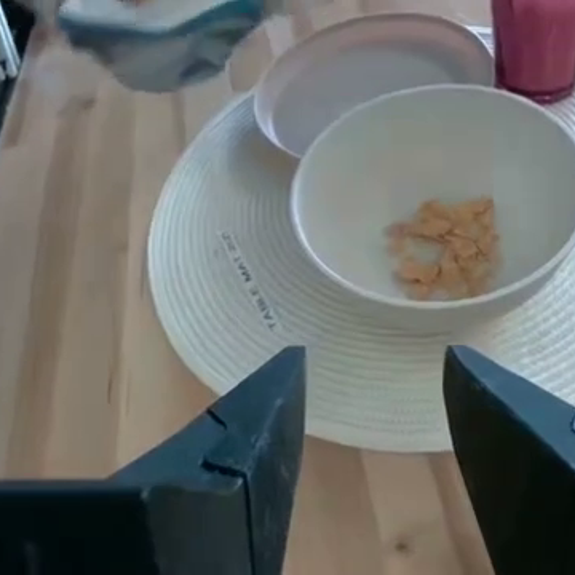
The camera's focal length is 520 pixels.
If the camera swivels sideways, in which direction, right or left, is the pink tumbler lost before it is ever centred? Left
Could the gripper sweep through the whole right half of the photo and hit the pink tumbler? Yes
